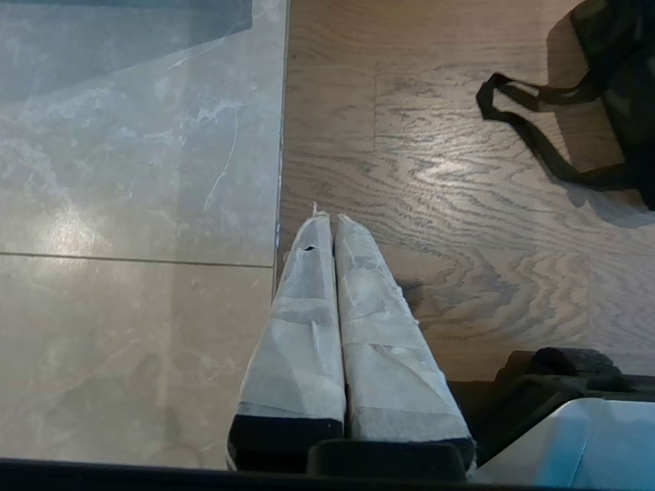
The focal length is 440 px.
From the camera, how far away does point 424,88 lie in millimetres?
609

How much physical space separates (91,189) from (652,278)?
0.768 metres

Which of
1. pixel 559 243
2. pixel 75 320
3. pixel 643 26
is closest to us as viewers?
pixel 643 26

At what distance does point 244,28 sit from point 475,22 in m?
0.317

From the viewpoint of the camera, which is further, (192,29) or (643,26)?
(192,29)

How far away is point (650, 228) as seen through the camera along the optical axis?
2.020ft

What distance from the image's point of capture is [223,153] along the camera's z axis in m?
0.590

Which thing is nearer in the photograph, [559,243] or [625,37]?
[625,37]

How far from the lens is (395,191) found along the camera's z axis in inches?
23.69

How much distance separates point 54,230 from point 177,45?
1.005 ft

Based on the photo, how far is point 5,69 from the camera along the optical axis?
57.6 centimetres

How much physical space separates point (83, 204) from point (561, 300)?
2.172 ft

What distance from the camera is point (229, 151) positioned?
0.591 meters

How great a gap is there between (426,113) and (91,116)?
0.462 metres

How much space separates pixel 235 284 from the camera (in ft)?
1.900

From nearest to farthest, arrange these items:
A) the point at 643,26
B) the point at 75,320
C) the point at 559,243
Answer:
the point at 643,26 → the point at 75,320 → the point at 559,243

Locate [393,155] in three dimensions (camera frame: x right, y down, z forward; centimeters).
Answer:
(9.1, -12.2, 60.4)

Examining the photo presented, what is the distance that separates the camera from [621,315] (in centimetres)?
60.9

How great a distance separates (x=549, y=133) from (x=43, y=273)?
0.716 meters

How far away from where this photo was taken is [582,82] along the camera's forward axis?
0.614 metres

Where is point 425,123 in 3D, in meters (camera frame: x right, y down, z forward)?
(0.135, -0.165, 0.607)

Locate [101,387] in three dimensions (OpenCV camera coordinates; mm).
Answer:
(-302, 192, 557)

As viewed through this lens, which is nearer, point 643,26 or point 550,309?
point 643,26
